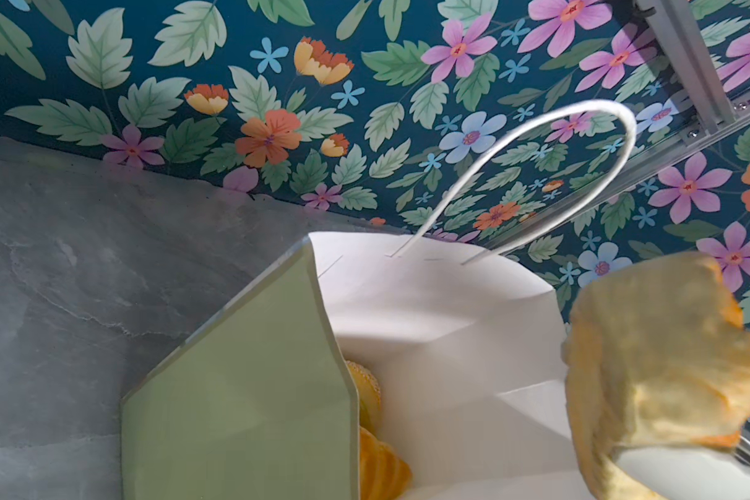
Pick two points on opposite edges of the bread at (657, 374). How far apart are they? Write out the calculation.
True span ~ 6.6 cm
Opposite edges: (571, 427), (743, 322)
Span in pixels = sqrt((743 - 571)**2 + (427 - 322)**2) = 202 px
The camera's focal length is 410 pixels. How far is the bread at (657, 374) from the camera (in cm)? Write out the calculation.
Distance from the camera = focal length * true span / span in pixels = 410 * 6.6 / 202 = 13.4 cm
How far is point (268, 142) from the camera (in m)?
0.46
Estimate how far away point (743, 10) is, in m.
0.45
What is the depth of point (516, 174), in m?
0.67
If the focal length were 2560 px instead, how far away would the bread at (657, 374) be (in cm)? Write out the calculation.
Distance from the camera = focal length * true span / span in pixels = 2560 * 6.6 / 202 = 83.6 cm
